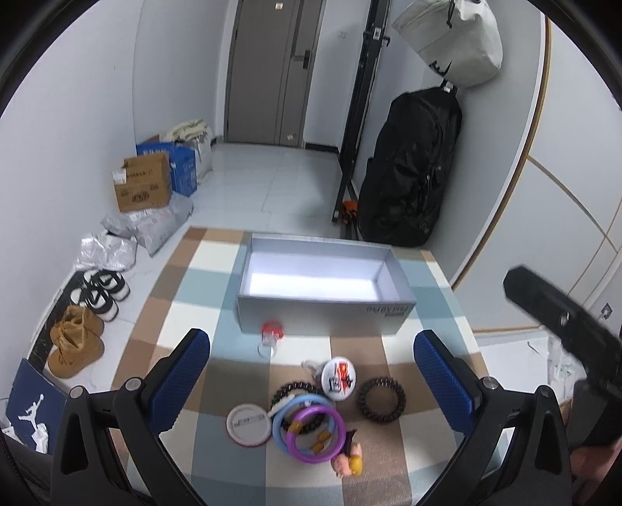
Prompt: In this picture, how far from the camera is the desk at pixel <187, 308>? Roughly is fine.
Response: Its depth is about 0.25 metres.

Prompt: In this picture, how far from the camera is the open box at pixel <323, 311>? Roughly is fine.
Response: Its depth is about 0.23 metres.

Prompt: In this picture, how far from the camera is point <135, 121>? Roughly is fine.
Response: Its depth is about 0.84 metres.

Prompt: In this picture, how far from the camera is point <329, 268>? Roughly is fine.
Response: Its depth is about 0.32 metres.

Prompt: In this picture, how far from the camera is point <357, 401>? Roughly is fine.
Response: Its depth is about 0.20 metres.

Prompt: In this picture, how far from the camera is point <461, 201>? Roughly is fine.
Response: Its depth is about 0.45 metres.

